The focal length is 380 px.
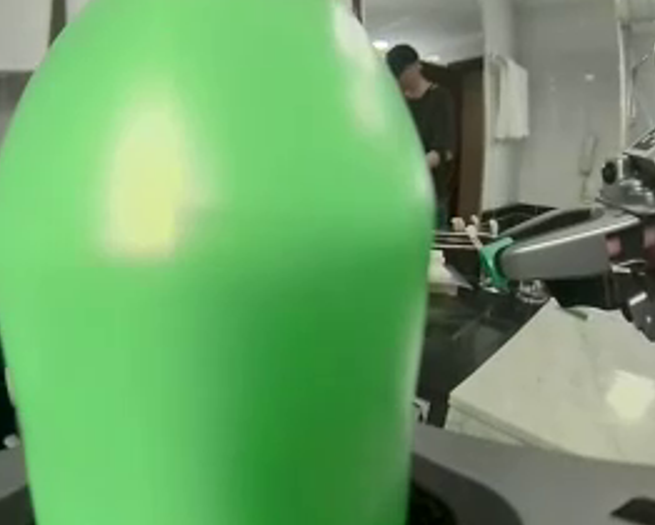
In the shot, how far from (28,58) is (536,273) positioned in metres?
0.678

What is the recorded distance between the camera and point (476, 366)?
26.95 inches

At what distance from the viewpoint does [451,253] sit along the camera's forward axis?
1155mm

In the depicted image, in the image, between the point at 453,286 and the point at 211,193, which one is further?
the point at 453,286

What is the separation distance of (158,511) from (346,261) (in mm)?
47

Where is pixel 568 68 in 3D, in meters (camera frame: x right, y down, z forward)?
(1.403, -1.024, 1.885)

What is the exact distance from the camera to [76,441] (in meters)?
0.047

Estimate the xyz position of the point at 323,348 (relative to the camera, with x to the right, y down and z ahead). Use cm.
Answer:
(0.0, 1.2, 5.5)

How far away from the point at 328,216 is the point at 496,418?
591 mm

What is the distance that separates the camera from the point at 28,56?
0.398m

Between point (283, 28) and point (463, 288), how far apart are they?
1084 millimetres

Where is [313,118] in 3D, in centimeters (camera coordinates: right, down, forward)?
(-0.1, -2.1, 5.4)

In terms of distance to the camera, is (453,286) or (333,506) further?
(453,286)

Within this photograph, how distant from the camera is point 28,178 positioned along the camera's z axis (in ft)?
0.149

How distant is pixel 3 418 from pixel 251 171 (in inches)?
34.81

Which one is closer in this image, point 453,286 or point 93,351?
point 93,351

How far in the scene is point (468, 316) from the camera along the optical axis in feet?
2.917

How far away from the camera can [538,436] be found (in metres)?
0.493

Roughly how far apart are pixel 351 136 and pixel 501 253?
0.243 meters

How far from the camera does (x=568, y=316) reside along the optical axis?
2.968ft

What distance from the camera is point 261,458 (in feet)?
0.169
